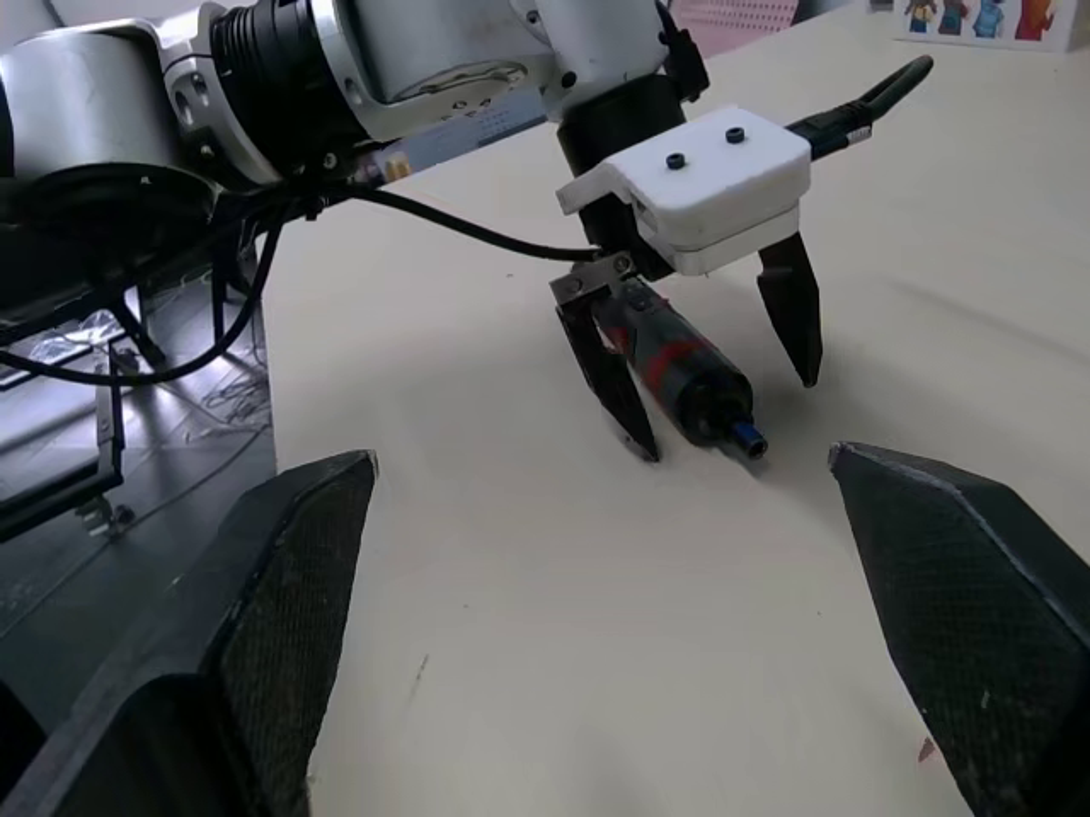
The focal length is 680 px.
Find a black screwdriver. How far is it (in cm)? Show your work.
Location: (699, 387)
Endpoints: (657, 399), (715, 349)
Size in the image = √((715 − 657)² + (399 − 349)²) = 77 px
Actual size ≈ 3.3 cm
Depth = focal length × actual size ÷ size in the image = 680 × 3.3 ÷ 77 = 29.1 cm
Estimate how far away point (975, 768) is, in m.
0.069
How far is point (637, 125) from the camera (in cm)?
25.7
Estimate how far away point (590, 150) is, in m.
0.267
